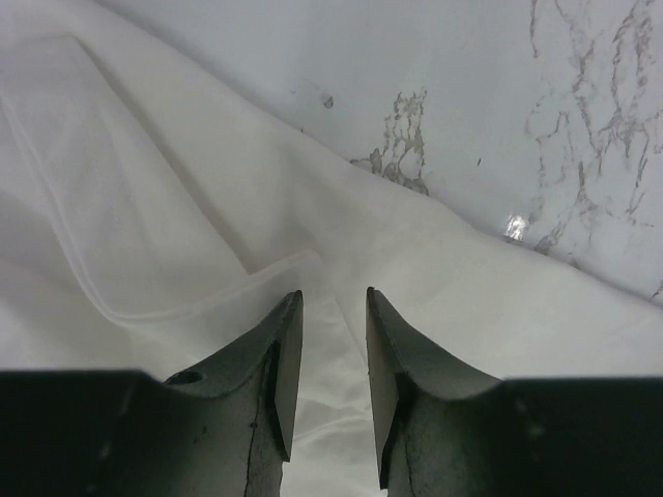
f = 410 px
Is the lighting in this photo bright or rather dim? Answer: The lighting is rather dim, with a small bright reflection on the surface at the right.
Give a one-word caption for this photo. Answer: Fabric
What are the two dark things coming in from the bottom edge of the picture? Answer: Black gripper fingers
Please tell me the depth of the point at (383, 288) as seen from the camera. (Unit: mm) Answer: ~173mm
